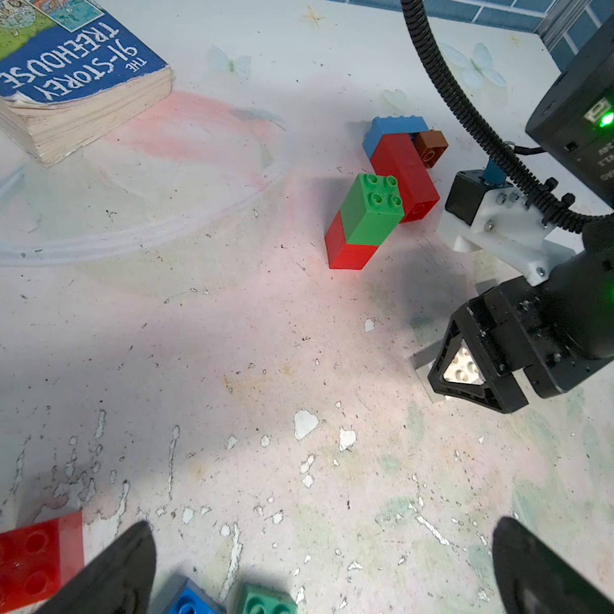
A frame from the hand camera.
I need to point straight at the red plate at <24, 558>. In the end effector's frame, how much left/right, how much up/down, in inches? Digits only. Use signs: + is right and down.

-5.5, 2.9

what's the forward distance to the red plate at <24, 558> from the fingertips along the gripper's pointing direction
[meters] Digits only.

0.035

